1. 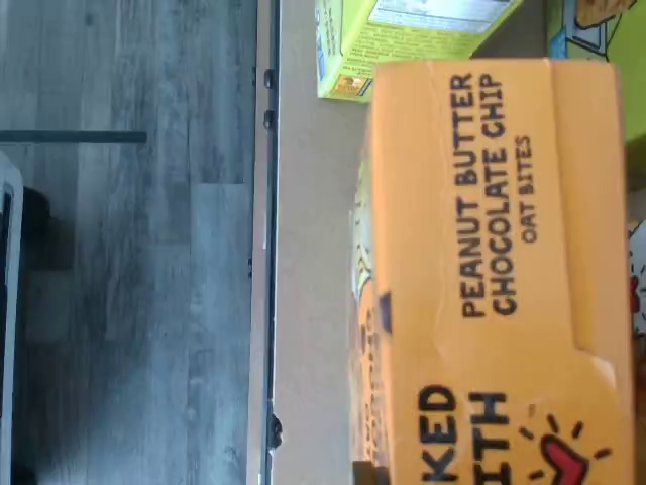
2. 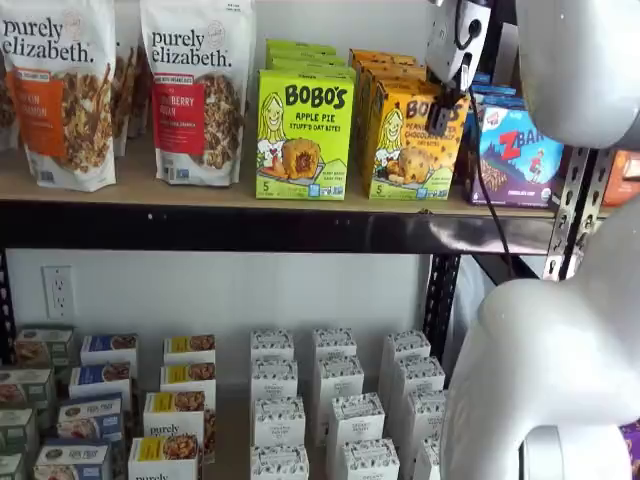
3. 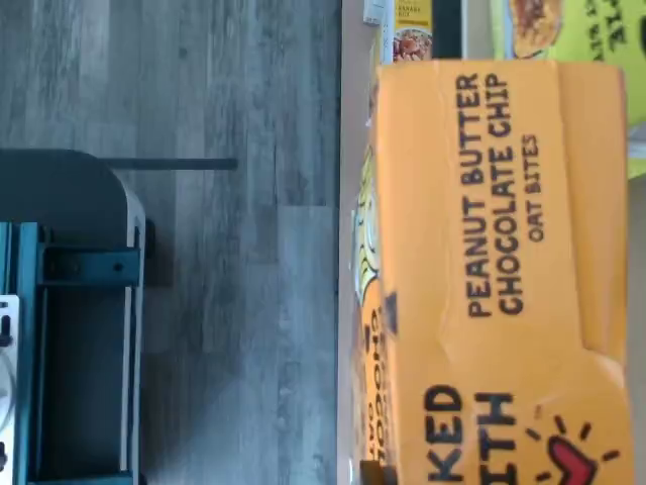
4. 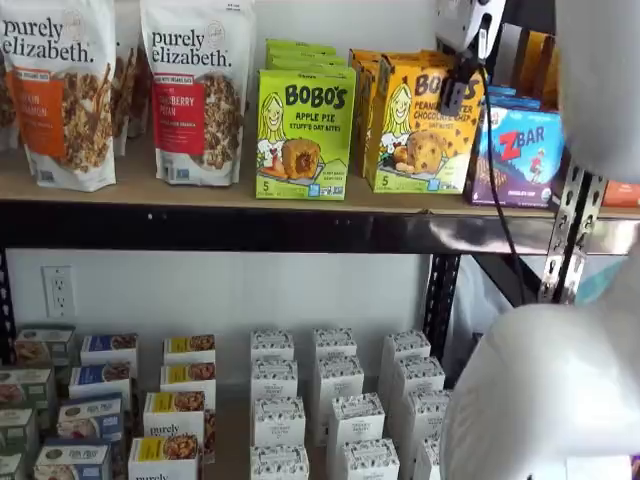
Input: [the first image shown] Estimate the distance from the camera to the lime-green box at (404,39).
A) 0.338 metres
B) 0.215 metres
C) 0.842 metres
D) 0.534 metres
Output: B)
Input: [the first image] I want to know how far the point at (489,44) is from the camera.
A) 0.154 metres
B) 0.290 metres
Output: B)
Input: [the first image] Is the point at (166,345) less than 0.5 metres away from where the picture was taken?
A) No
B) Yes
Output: A)
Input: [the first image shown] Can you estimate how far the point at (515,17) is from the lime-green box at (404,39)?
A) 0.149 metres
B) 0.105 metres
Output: B)
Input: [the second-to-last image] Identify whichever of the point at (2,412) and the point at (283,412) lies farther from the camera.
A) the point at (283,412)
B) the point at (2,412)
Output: A)
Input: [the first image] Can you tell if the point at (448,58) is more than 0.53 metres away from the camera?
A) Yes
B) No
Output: B)
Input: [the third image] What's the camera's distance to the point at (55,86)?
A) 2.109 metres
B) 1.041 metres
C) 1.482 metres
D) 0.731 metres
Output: B)
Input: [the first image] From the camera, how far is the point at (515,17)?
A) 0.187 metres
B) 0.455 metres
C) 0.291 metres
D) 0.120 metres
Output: C)
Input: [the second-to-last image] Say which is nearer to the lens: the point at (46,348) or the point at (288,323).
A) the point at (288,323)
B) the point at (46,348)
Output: B)
